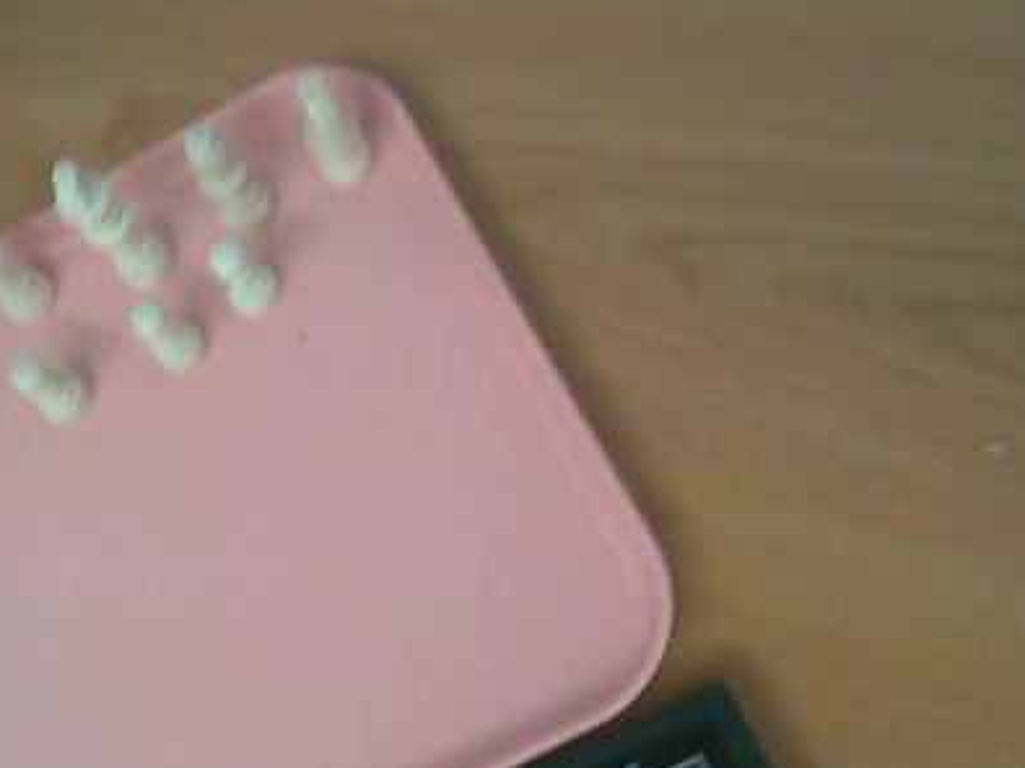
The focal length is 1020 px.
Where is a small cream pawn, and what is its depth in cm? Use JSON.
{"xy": [60, 395], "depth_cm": 31.2}
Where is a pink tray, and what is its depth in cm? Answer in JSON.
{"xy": [325, 577], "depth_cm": 29.3}
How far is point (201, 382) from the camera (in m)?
0.315
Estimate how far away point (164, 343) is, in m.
0.304
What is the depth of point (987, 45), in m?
0.288
